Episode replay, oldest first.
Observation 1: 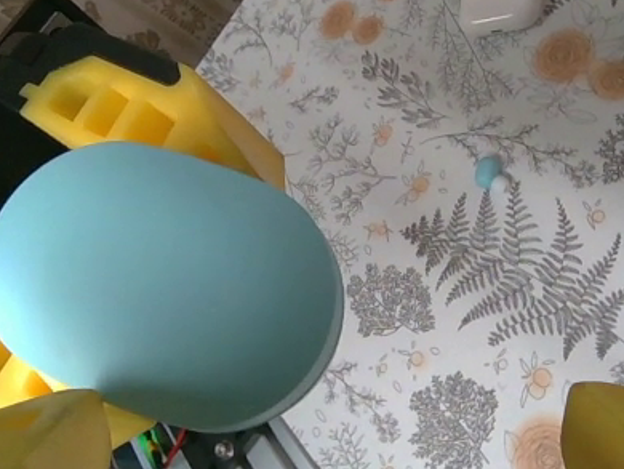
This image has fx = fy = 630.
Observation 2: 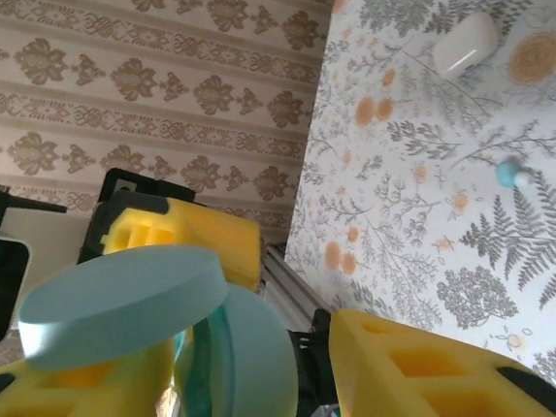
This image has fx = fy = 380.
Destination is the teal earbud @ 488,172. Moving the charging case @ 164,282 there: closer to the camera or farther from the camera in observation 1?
farther
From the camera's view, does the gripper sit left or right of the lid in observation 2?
right
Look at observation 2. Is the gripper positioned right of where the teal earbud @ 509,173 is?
no
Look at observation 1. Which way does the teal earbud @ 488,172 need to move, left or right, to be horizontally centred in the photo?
left
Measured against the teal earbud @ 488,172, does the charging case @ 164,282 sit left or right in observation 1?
left
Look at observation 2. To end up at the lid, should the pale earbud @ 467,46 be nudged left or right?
left
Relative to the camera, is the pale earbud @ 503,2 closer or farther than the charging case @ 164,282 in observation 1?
farther
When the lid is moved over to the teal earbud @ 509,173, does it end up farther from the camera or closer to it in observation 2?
farther
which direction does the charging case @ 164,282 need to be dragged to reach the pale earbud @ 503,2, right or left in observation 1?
right
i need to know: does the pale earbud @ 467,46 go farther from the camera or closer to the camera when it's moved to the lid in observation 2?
closer
